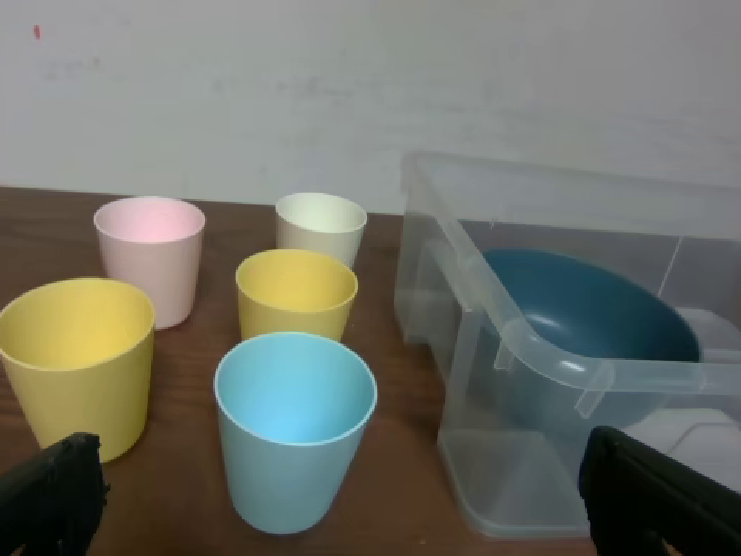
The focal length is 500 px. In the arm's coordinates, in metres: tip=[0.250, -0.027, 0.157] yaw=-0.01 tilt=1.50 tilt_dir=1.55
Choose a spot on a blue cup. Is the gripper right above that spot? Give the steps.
Blue cup: at (295, 385)
Where the gripper would land: below the image
Gap right in the image ≈ 0.000 m
Gap up in the image ≈ 0.145 m
Image right, in the arm's axes = (cos(yaw), sin(yaw)) = (cos(-0.01), sin(-0.01)) = (1.000, -0.010)
Image up, in the arm's axes = (-sin(yaw), cos(yaw)) = (0.010, 1.000)
Move = gap right * image right + gap up * image up = 0.000 * (1.000, -0.010) + 0.145 * (0.010, 1.000) = (0.001, 0.145) m
New position = tip + move = (0.250, -0.027) + (0.001, 0.145) = (0.251, 0.118) m
Length of the move = sqrt(0.001^2 + 0.145^2) = 0.145 m
Lined up (within 0.02 m)? 0.145 >= 0.02, so no
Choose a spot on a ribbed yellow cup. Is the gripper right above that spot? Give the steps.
Ribbed yellow cup: at (73, 331)
Where the gripper would land: below the image
Gap right in the image ≈ -0.134 m
Gap up in the image ≈ 0.173 m
Image right, in the arm's axes = (cos(yaw), sin(yaw)) = (cos(-0.01), sin(-0.01)) = (1.000, -0.010)
Image up, in the arm's axes = (-sin(yaw), cos(yaw)) = (0.010, 1.000)
Move = gap right * image right + gap up * image up = -0.134 * (1.000, -0.010) + 0.173 * (0.010, 1.000) = (-0.132, 0.174) m
New position = tip + move = (0.250, -0.027) + (-0.132, 0.174) = (0.118, 0.147) m
Length of the move = sqrt((-0.132)^2 + 0.174^2) = 0.218 m
Lined up (within 0.02 m)? 0.218 >= 0.02, so no
